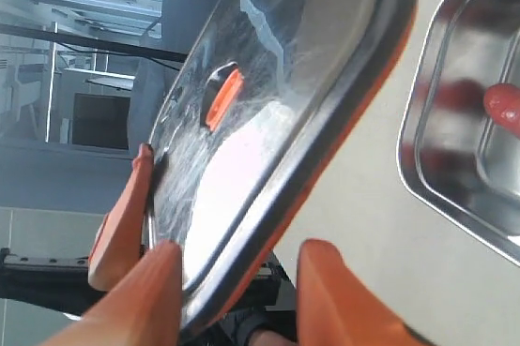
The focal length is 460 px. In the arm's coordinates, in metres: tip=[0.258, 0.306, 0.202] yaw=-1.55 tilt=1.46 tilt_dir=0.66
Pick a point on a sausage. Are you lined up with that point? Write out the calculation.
Sausage: pixel (518, 111)
Spot straight below the gripper: right of the image
Gap right in the image ≈ -0.075 m
Gap up in the image ≈ 0.142 m
Image right, in the arm's axes = (cos(yaw), sin(yaw)) = (cos(-1.55), sin(-1.55)) = (0.021, -1.000)
Image up, in the arm's axes = (-sin(yaw), cos(yaw)) = (1.000, 0.021)
Move = gap right × image right + gap up × image up = -0.075 × (0.021, -1.000) + 0.142 × (1.000, 0.021) = (0.140, 0.078) m
New position = tip + move = (0.258, 0.306) + (0.140, 0.078) = (0.398, 0.384) m
Length of the move = √(0.140² + 0.078²) = 0.160 m
Lined up (within 0.02 m)? 0.160 ≥ 0.02, so no
